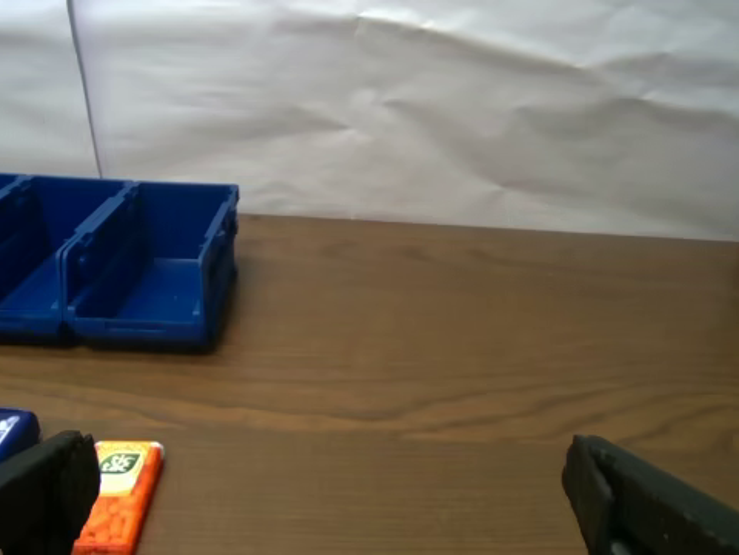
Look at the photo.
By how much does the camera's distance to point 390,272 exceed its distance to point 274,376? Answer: about 152 mm
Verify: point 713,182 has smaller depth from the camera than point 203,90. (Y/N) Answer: N
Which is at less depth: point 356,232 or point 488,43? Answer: point 488,43
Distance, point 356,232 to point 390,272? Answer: about 98 mm
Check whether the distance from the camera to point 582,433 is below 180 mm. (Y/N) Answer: N
